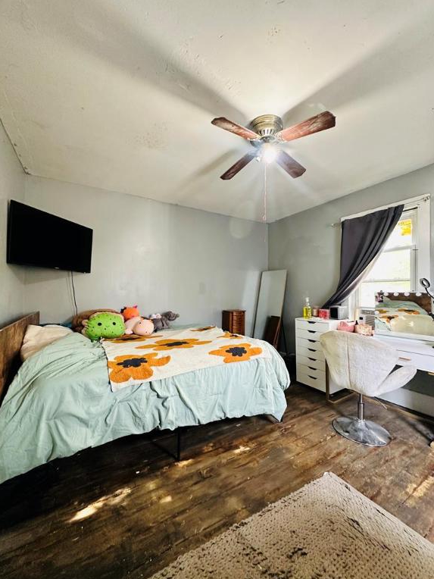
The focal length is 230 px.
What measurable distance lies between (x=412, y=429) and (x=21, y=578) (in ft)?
9.52

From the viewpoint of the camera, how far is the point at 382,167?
2.57 metres

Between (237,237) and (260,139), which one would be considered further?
(237,237)

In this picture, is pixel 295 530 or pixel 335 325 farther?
pixel 335 325

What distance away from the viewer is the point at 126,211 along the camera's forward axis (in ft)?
10.9

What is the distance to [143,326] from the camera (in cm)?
291

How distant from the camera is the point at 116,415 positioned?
1561 mm

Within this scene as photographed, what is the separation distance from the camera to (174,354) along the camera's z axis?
1.96 metres

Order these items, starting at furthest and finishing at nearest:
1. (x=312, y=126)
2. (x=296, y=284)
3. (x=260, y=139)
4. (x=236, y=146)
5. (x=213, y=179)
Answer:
(x=296, y=284), (x=213, y=179), (x=236, y=146), (x=260, y=139), (x=312, y=126)

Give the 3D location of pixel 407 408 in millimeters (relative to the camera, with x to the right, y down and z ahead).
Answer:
(2058, 1288, 2518)

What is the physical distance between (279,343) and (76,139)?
408cm

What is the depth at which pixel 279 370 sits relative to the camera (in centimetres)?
220

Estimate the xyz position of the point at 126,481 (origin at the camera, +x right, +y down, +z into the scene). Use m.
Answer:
(-0.61, 1.29, 1.56)

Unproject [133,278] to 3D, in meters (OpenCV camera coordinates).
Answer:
(-1.21, -0.16, 3.39)

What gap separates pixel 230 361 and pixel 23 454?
1406mm

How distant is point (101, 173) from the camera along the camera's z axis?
276 cm

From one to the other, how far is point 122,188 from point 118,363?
2.43 meters

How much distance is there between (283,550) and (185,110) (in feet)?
9.01

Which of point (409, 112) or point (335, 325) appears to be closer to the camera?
point (409, 112)

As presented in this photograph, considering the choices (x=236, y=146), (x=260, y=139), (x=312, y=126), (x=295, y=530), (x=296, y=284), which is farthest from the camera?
(x=296, y=284)

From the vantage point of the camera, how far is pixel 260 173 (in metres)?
2.72

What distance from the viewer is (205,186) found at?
10.2ft

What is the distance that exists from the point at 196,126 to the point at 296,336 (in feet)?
9.15
